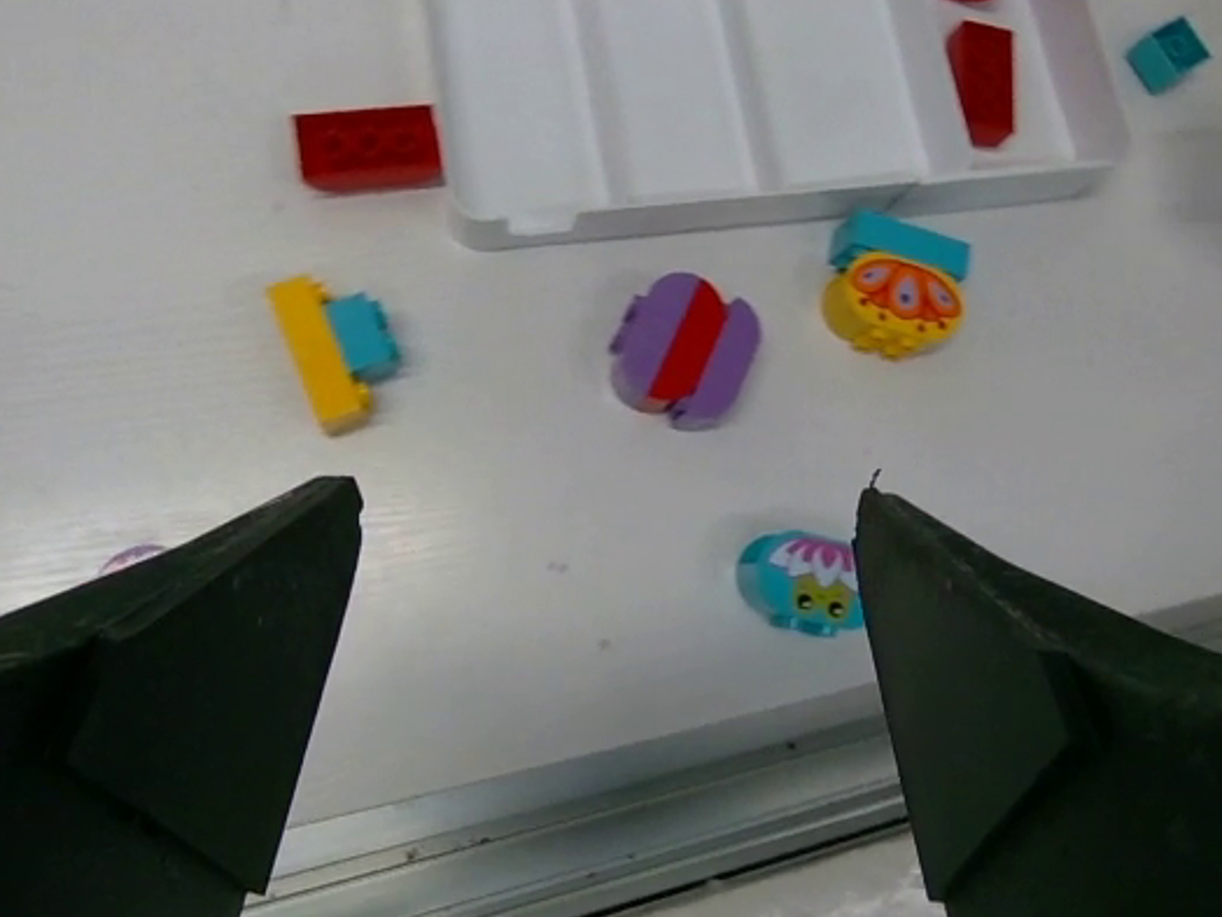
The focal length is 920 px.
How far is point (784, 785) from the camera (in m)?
0.428
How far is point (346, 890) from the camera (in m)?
0.378
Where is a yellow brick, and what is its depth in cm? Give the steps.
Pixel: (341, 400)
Edges: (289, 280), (352, 426)
Apparent size = sqrt((352 - 289)^2 + (426 - 280)^2) = 159 px
Actual size: about 6.7 cm
Distance = focal length * actual size / apparent size = 920 * 6.7 / 159 = 38.8 cm
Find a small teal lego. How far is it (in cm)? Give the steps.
Pixel: (1169, 50)
Edges: (1139, 74), (1198, 36)
Apparent size = sqrt((1198 - 1139)^2 + (74 - 36)^2) = 70 px
Actual size: about 4.1 cm
Distance = focal length * actual size / apparent size = 920 * 4.1 / 70 = 53.9 cm
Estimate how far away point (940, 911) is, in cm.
10.6
